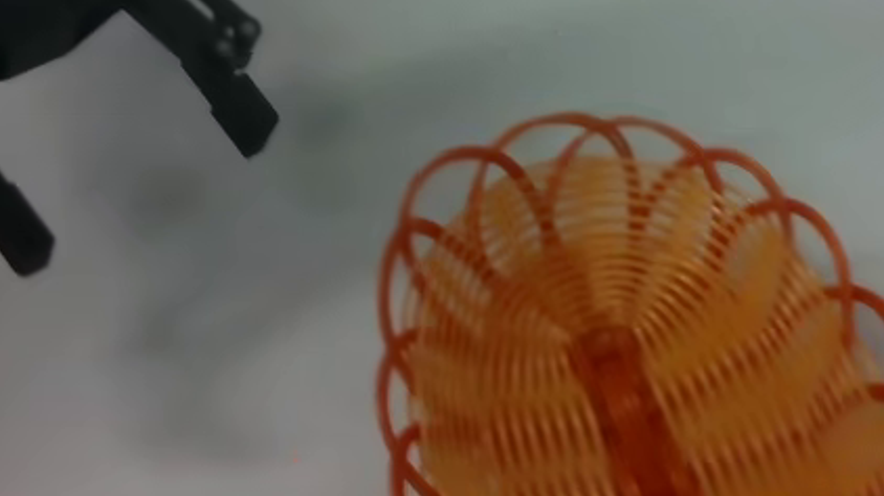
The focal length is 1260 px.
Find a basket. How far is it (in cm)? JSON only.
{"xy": [633, 377], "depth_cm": 34.5}
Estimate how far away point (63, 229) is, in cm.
40.2
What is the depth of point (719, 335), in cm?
34.5
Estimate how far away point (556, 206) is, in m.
0.36
